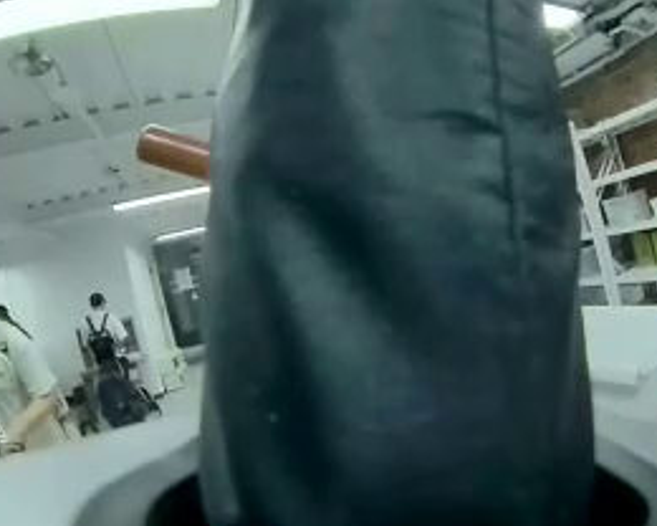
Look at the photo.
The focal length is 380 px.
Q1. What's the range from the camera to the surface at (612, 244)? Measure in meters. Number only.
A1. 2.77

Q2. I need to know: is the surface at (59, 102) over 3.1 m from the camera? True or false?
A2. False

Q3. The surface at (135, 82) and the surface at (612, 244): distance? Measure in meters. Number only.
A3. 3.96

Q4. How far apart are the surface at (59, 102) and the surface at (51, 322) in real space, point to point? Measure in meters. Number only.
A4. 3.17

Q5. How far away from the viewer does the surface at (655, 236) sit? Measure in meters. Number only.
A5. 2.34

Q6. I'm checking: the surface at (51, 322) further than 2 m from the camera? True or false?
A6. True

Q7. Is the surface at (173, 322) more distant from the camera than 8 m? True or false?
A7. False

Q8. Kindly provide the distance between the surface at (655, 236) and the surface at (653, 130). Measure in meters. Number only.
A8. 0.96

